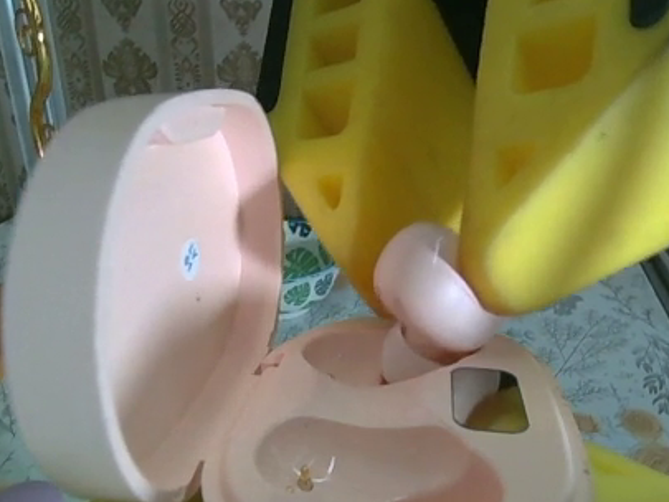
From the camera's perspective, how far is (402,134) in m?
0.100

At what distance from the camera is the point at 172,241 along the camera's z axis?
7.7 cm

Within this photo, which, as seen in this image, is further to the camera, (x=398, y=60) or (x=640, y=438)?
(x=640, y=438)

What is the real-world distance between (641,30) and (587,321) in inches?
19.94

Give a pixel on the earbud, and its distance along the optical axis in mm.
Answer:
(428, 288), 78 mm

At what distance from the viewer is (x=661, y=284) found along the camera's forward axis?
59.3 cm

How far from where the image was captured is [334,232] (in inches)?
3.57

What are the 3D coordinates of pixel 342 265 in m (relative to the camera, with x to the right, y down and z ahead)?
(0.001, 0.002, 0.089)

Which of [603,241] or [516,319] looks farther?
[516,319]

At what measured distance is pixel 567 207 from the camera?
73 mm

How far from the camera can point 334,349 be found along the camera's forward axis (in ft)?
0.288

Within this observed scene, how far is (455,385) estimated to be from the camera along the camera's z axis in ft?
0.256

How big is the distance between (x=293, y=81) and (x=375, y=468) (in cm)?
6.4

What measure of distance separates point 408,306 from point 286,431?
2.1 centimetres

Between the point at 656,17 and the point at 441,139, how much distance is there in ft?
0.149

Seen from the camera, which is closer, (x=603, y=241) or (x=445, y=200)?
(x=603, y=241)

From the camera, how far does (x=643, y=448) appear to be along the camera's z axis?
1.288 ft

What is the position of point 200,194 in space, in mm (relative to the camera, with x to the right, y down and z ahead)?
(-17, -7, 82)

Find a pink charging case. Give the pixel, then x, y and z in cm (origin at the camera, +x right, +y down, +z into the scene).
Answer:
[403,481], at (0.7, 2.4, 6.8)
